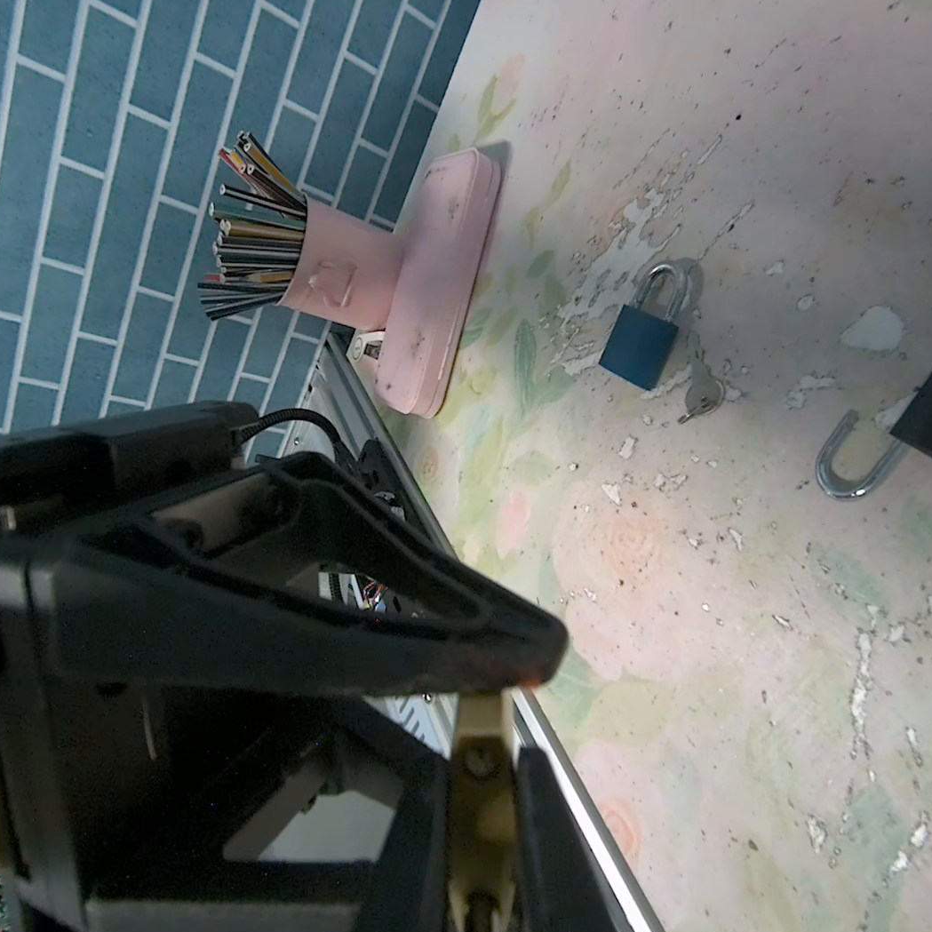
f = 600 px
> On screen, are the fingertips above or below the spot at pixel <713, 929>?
Above
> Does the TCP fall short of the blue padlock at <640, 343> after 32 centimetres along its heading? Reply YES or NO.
NO
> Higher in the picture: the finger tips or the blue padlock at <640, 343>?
The blue padlock at <640, 343>
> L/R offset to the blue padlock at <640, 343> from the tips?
Right: 9.2 centimetres
